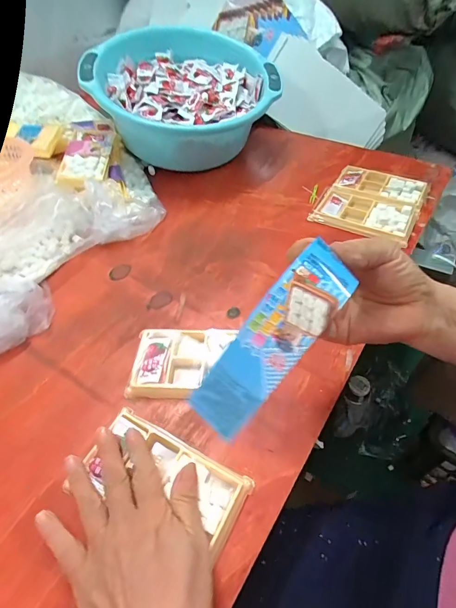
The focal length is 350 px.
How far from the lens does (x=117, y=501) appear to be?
0.263 meters

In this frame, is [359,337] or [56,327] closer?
[359,337]

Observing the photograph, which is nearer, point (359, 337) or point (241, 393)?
point (241, 393)

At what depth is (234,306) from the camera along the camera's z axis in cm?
42.1

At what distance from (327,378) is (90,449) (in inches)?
9.13

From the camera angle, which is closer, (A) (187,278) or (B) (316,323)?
(B) (316,323)

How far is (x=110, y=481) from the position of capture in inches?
10.93

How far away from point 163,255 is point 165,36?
42.7cm

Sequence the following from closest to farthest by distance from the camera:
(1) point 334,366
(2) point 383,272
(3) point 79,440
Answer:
(2) point 383,272
(3) point 79,440
(1) point 334,366

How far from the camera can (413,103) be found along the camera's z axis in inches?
32.08

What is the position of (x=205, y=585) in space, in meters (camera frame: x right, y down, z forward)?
(-0.014, 0.178, 0.225)

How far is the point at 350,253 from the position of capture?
0.230 meters

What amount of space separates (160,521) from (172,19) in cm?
95.0

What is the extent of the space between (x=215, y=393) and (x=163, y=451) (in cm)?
12.5

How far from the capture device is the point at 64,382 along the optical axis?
1.180 feet

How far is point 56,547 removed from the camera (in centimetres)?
25.3

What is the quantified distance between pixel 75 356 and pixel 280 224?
12.63 inches

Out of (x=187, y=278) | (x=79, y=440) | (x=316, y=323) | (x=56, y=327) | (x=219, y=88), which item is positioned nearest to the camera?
(x=316, y=323)

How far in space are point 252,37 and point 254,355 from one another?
0.712 metres

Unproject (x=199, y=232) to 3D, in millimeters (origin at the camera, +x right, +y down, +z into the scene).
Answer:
(-40, -102, 502)

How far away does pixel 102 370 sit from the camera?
369mm

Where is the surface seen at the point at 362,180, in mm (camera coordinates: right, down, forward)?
(212, -195, 559)

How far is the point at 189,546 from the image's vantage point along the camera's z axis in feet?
0.778
